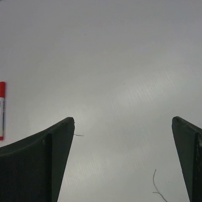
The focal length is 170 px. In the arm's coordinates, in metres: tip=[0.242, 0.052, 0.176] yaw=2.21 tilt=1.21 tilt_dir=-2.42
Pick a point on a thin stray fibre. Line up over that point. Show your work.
Thin stray fibre: at (155, 187)
Spot straight below the gripper: (142, 138)
Offset right in the image ≈ 0.019 m
Offset up in the image ≈ -0.082 m
Image right, in the arm's axes = (cos(yaw), sin(yaw)) = (cos(2.21), sin(2.21)) = (-0.597, 0.803)
Image up, in the arm's axes = (-sin(yaw), cos(yaw)) = (-0.803, -0.597)
Move = offset right × image right + offset up × image up = 0.019 × (-0.597, 0.803) + (-0.082) × (-0.803, -0.597) = (0.055, 0.064) m
Goal = tip + move = (0.242, 0.052) + (0.055, 0.064) = (0.297, 0.116) m
Length of the move = √(0.055² + 0.064²) = 0.084 m
Lined up to begin with (within 0.02 m)? 0.084 ≥ 0.02, so no
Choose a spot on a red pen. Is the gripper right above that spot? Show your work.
Red pen: at (0, 110)
Spot straight below the gripper: (142, 138)
Offset right in the image ≈ -0.326 m
Offset up in the image ≈ 0.070 m
Image right, in the arm's axes = (cos(yaw), sin(yaw)) = (cos(2.21), sin(2.21)) = (-0.597, 0.803)
Image up, in the arm's axes = (-sin(yaw), cos(yaw)) = (-0.803, -0.597)
Move = offset right × image right + offset up × image up = -0.326 × (-0.597, 0.803) + 0.070 × (-0.803, -0.597) = (0.138, -0.304) m
Goal = tip + move = (0.242, 0.052) + (0.138, -0.304) = (0.380, -0.252) m
Length of the move = √(0.138² + (-0.304)²) = 0.334 m
Lined up (within 0.02 m)? 0.334 ≥ 0.02, so no
